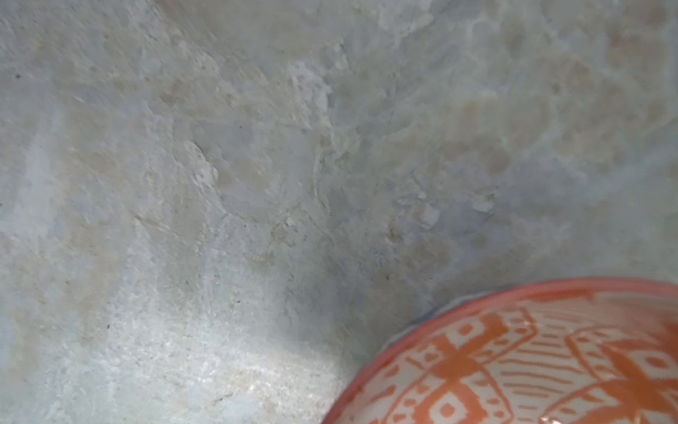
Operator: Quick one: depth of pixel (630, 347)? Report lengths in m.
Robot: Approx. 0.102 metres.
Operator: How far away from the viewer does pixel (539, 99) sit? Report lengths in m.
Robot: Approx. 0.123 metres.
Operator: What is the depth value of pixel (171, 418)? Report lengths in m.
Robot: Approx. 0.136 metres.
